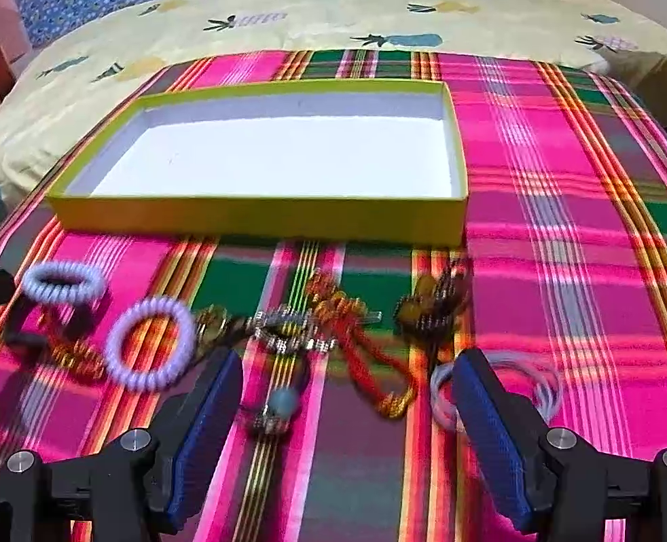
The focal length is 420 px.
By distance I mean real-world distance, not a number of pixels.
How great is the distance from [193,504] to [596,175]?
31.2cm

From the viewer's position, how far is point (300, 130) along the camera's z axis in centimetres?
31.6

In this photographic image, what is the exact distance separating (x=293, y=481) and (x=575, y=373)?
13.2 centimetres

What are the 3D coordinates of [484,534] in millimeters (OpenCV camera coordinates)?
(55, 98, 125)

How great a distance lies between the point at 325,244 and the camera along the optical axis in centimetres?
23.3

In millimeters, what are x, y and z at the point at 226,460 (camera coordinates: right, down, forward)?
(-44, 78, 156)

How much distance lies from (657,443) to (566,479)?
13.0 centimetres

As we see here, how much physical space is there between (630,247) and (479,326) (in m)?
0.122

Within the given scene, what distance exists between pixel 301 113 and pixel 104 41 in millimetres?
995

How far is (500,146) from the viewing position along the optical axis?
28.6 cm

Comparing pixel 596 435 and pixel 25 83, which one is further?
pixel 25 83

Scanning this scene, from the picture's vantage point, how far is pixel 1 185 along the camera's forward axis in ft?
1.648

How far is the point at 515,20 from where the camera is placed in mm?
771

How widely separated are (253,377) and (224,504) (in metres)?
0.060

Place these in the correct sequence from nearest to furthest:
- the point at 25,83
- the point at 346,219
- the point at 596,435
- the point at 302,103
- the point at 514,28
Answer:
the point at 596,435 < the point at 346,219 < the point at 302,103 < the point at 514,28 < the point at 25,83

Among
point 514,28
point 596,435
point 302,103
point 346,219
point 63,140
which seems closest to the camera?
point 596,435

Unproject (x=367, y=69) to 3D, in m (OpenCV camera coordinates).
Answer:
(0.034, -0.206, 0.394)

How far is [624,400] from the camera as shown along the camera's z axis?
0.498ft

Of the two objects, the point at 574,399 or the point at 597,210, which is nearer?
the point at 574,399

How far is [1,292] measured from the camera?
165mm

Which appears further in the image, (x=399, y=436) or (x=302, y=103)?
(x=302, y=103)

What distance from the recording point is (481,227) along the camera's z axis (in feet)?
0.757

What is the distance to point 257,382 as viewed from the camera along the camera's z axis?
0.181 meters
